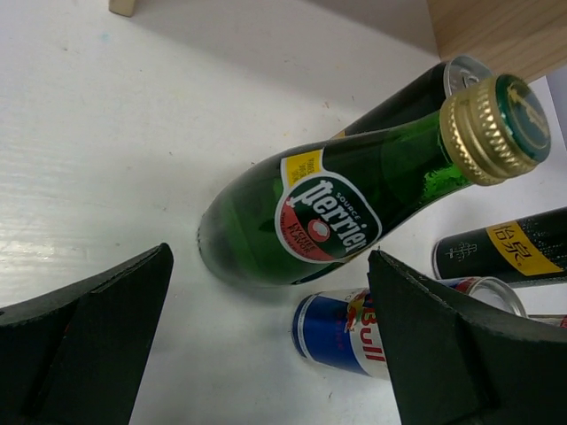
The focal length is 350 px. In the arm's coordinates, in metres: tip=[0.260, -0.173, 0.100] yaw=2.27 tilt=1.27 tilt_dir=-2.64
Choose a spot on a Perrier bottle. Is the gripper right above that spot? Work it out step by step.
Perrier bottle: at (301, 221)
Going straight down, the gripper lands at: (251, 262)
Error right in the image ≈ 0.003 m
Error up in the image ≈ 0.010 m
Image right, in the arm's axes = (cos(yaw), sin(yaw)) = (cos(2.27), sin(2.27)) = (-0.644, 0.765)
Image up, in the arm's axes = (-sin(yaw), cos(yaw)) = (-0.765, -0.644)
Move = error right × image right + error up × image up = 0.003 × (-0.644, 0.765) + 0.010 × (-0.765, -0.644) = (-0.010, -0.004) m
Target = tip + move = (0.260, -0.173) + (-0.010, -0.004) = (0.250, -0.177) m
Distance to move = √((-0.010)² + (-0.004)²) = 0.011 m
Lined up (within 0.02 m)? 0.011 < 0.02, so yes
